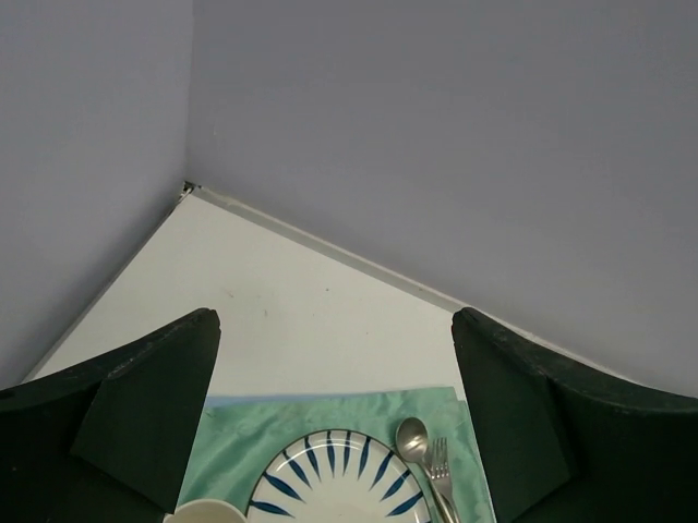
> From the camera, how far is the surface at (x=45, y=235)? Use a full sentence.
From the lens, the surface at (x=45, y=235) is about 40.0 cm away.
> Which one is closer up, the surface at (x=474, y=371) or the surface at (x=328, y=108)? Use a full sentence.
Looking at the surface at (x=474, y=371) and the surface at (x=328, y=108), the camera sits closer to the surface at (x=474, y=371).
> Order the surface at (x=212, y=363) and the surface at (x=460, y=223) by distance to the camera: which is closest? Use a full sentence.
Comparing the surface at (x=212, y=363) and the surface at (x=460, y=223), the smaller distance from the camera belongs to the surface at (x=212, y=363).
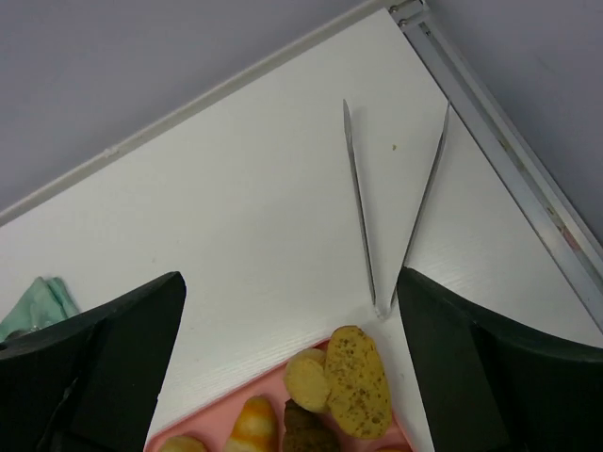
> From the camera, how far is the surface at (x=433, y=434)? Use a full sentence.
From the lens, the surface at (x=433, y=434) is about 11.1 cm away.
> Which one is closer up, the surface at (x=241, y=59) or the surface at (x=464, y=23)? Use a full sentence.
Looking at the surface at (x=241, y=59) and the surface at (x=464, y=23), the camera sits closer to the surface at (x=464, y=23).
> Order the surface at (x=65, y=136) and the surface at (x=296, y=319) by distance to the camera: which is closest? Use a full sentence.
Comparing the surface at (x=65, y=136) and the surface at (x=296, y=319), the smaller distance from the camera belongs to the surface at (x=296, y=319).
